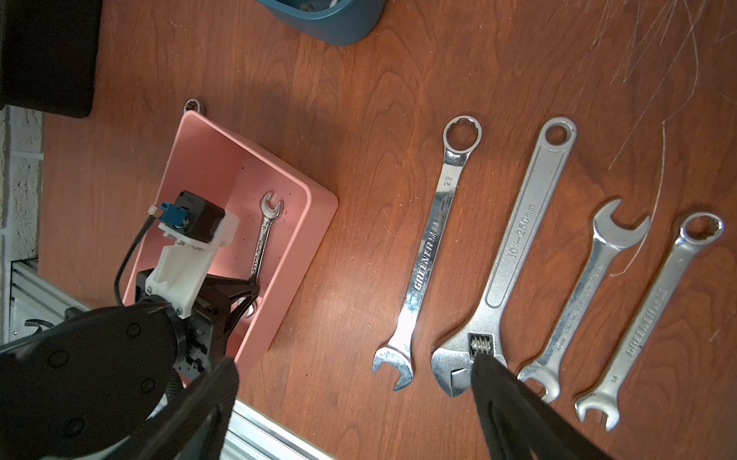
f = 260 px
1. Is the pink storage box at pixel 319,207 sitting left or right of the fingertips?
Left.
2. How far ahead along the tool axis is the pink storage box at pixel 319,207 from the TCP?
0.155 meters.
